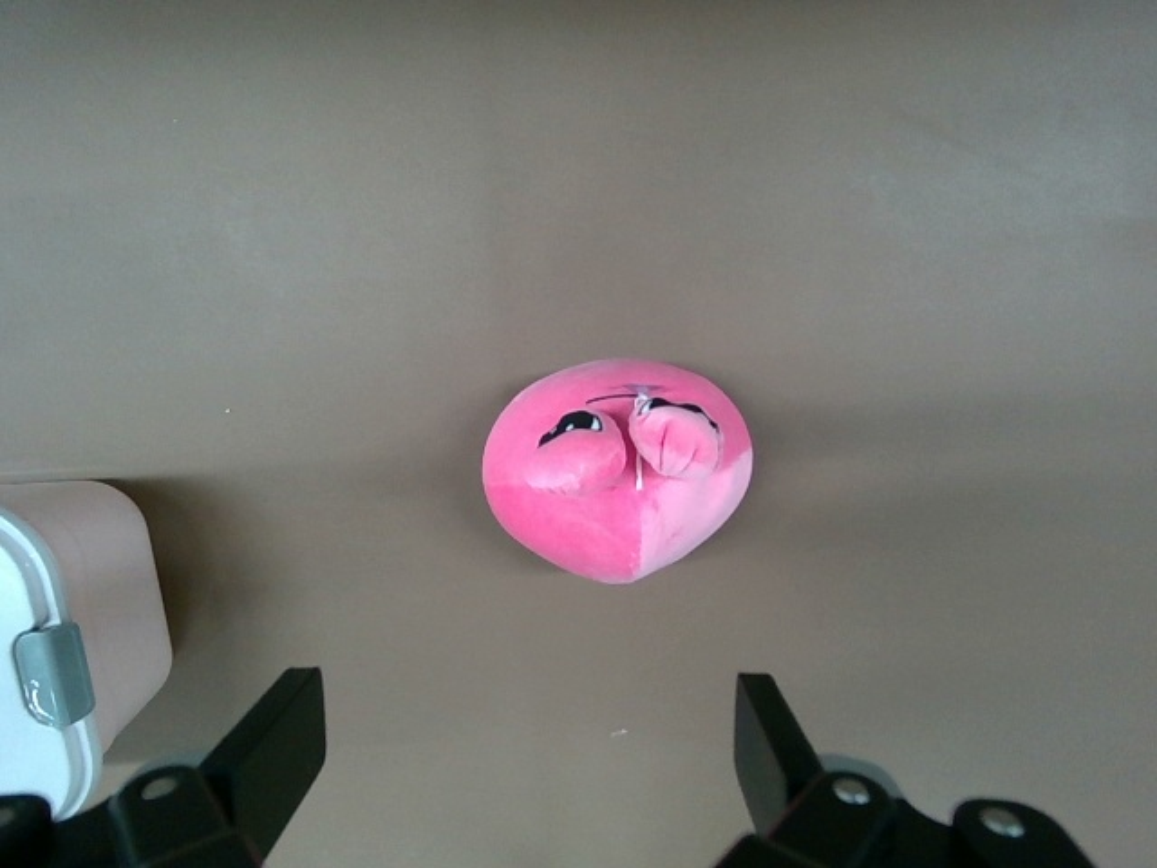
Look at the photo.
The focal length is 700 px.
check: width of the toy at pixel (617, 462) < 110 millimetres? no
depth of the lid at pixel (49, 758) 44.4 centimetres
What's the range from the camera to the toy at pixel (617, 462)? 38.6 centimetres
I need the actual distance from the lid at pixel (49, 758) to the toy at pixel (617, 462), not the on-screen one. 41.3 centimetres
